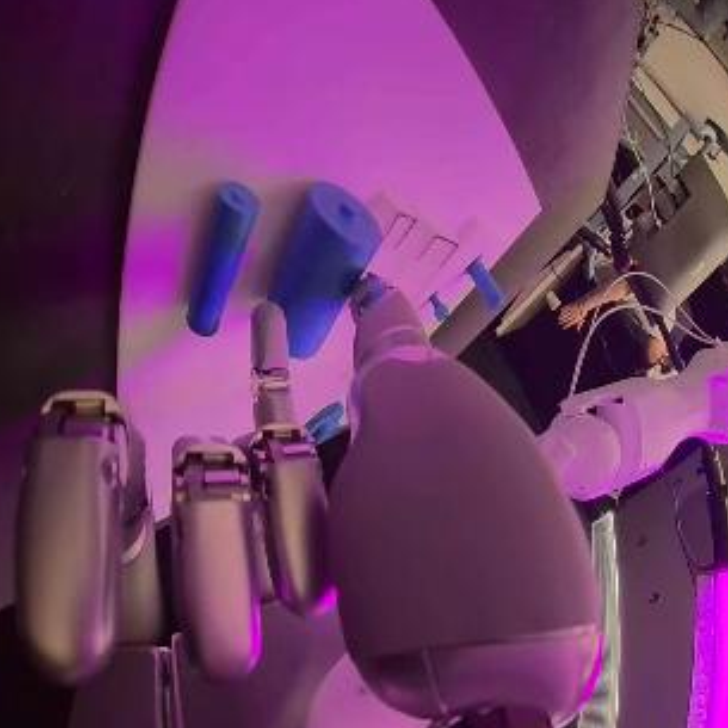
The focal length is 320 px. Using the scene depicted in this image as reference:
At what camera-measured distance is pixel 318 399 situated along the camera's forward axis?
12.98 inches

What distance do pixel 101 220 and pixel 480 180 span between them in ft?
0.683

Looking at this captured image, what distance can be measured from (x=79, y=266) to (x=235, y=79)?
2.60 inches

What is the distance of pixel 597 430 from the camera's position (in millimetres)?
323

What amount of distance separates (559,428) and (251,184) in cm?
39.5

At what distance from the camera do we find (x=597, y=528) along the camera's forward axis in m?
2.355

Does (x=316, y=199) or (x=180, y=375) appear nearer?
(x=316, y=199)

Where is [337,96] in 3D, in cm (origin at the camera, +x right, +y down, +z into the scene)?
(-0.7, -7.3, 9.6)

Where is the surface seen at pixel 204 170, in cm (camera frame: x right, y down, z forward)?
(-4.7, -4.8, 8.5)

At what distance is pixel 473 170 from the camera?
0.183 metres

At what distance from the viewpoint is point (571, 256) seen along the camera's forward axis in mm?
1451

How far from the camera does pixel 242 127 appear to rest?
8.3 centimetres

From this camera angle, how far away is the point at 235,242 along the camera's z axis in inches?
3.67

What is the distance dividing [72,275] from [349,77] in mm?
104

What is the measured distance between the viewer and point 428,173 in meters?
0.158

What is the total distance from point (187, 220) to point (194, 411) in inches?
4.49

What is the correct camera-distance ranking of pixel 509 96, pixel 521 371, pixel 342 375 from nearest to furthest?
pixel 509 96 < pixel 342 375 < pixel 521 371

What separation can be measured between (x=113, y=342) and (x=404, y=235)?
14.2 cm

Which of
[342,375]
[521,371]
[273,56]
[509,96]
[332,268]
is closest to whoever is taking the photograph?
[273,56]

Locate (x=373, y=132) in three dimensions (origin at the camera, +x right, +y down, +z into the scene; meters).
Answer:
(0.005, -0.074, 0.117)

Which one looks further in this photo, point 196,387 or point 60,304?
point 196,387

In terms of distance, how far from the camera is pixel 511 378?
258.3 centimetres

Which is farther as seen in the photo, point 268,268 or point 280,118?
point 268,268
